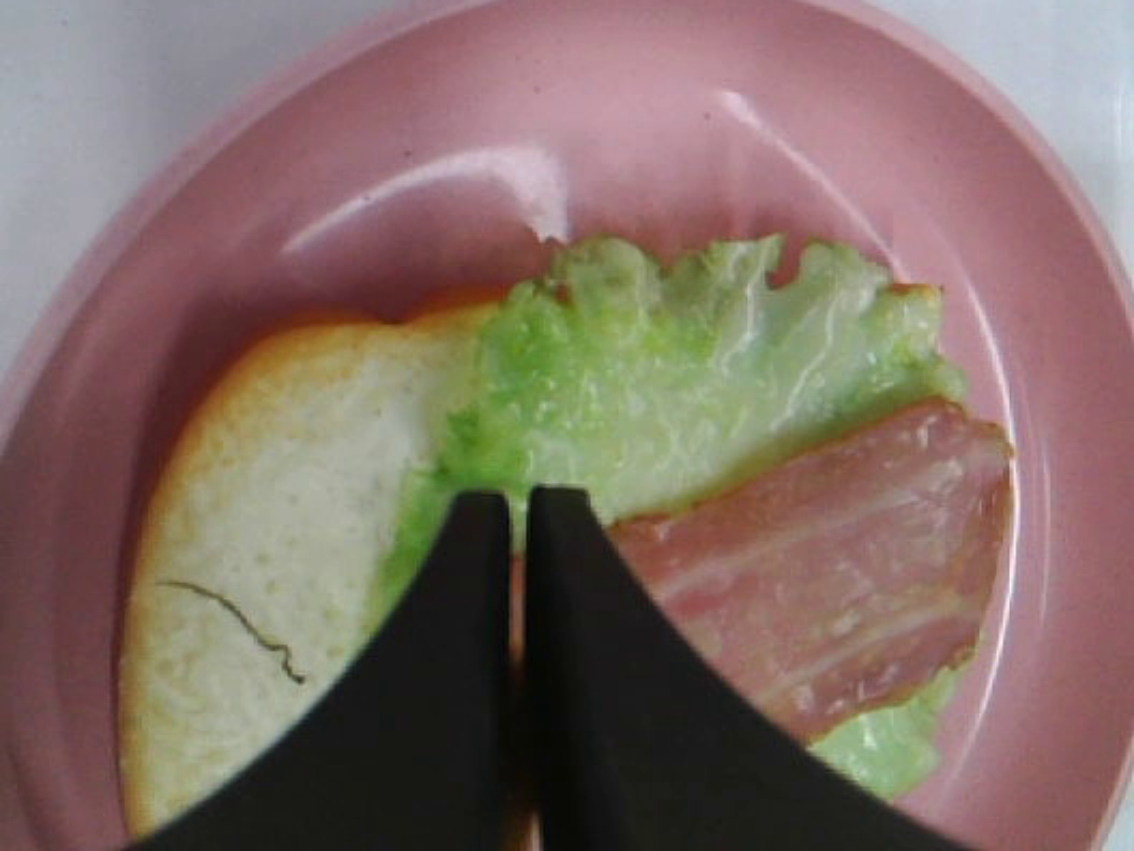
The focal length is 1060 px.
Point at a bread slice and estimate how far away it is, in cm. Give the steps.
Location: (269, 527)
Edge pixels: (151, 505), (367, 591)
Span in pixels = √((367 - 151)² + (591 - 505)²) = 232 px
Physical span ≈ 3.1 cm
Depth = focal length × physical span / span in pixels = 1060 × 3.1 / 232 = 14.2 cm
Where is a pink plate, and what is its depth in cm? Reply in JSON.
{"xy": [675, 104], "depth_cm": 17.4}
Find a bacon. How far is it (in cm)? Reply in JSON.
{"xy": [832, 581], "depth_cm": 16.9}
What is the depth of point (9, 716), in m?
0.139
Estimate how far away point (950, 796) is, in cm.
21.2
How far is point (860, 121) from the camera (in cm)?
17.8
